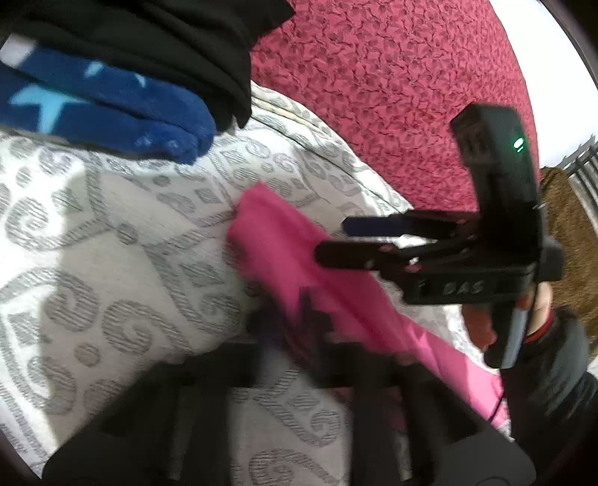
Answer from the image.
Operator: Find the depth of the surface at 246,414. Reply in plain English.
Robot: Approximately 8.5 centimetres.
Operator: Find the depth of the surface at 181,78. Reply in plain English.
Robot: Approximately 9.2 centimetres.
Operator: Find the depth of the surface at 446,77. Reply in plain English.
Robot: Approximately 21.0 centimetres.
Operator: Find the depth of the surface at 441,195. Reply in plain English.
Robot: Approximately 37.9 centimetres.
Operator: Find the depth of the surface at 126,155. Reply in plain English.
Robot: Approximately 10.5 centimetres.
